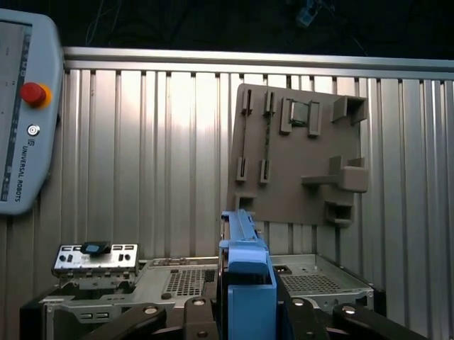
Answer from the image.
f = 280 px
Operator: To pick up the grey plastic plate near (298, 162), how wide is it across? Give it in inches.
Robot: 8.2 inches
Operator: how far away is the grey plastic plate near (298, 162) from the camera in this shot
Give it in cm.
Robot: 45.8 centimetres
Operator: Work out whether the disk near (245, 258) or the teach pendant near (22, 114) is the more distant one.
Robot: the teach pendant
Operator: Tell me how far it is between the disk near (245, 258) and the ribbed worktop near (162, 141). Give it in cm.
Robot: 35.7 centimetres
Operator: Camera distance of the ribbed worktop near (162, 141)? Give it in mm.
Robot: 450 millimetres
